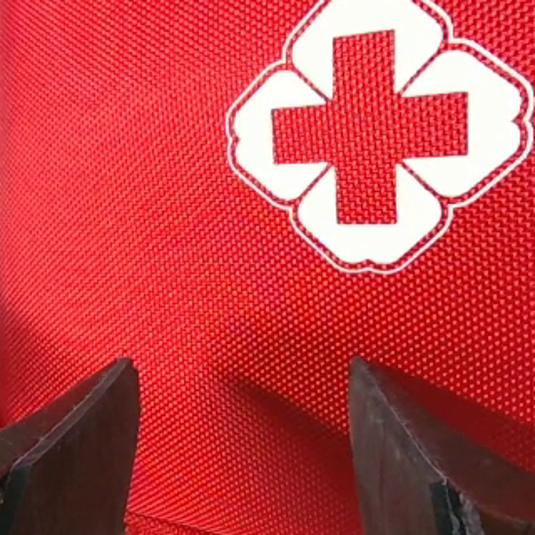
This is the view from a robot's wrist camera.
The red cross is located 2.4 in from the end effector's fingertips.
